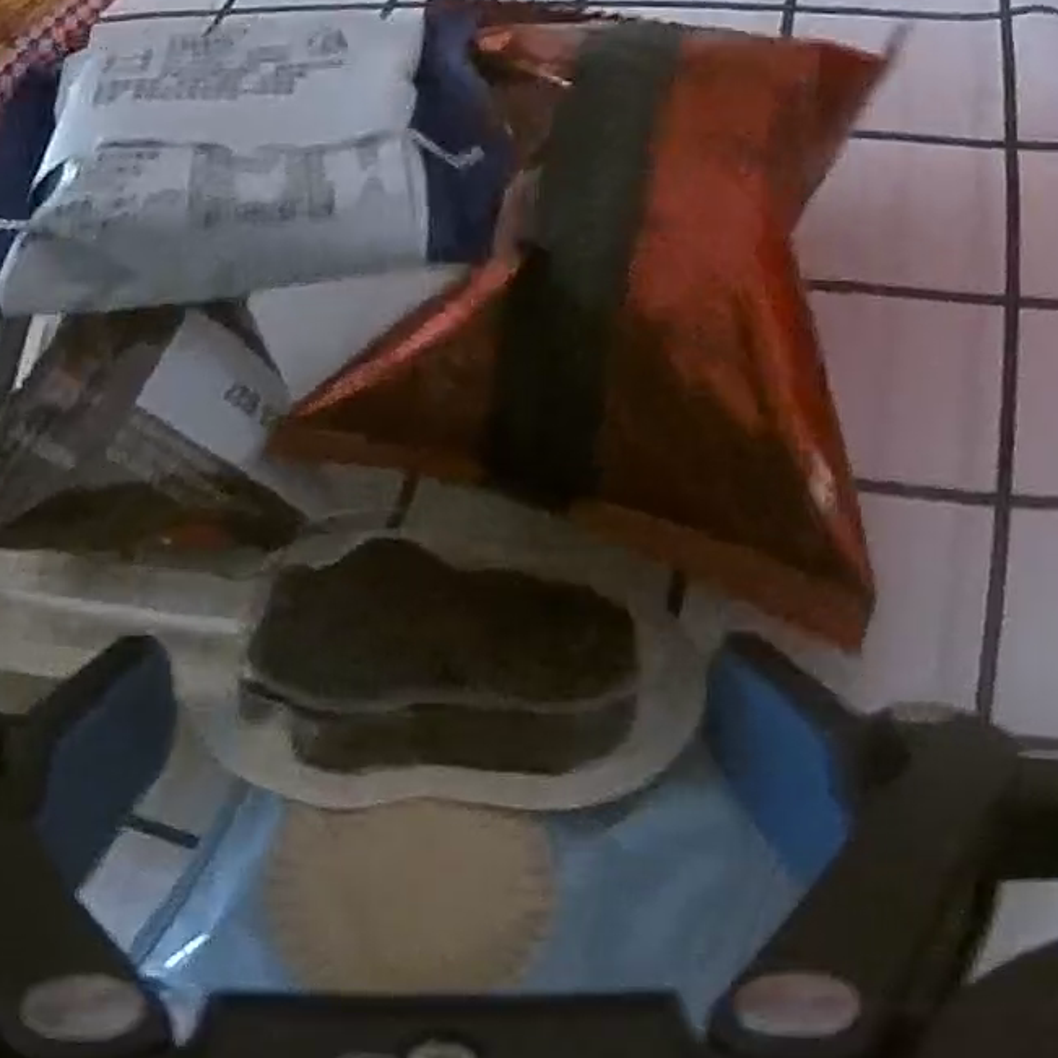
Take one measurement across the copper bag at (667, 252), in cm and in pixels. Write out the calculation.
Actual span ≈ 6.9 cm
Opposite edges: (574, 518), (744, 35)
Apparent span = √((744 - 574)² + (518 - 35)²) = 512 px
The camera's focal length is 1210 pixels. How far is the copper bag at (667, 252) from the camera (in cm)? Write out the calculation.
Distance = focal length · actual span / apparent span = 1210 · 6.9 / 512 = 16.3 cm
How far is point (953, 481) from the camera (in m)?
0.17
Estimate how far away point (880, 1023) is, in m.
0.05
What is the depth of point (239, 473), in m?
0.18
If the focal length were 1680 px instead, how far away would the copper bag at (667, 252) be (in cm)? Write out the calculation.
Distance = focal length · actual span / apparent span = 1680 · 6.9 / 512 = 22.6 cm
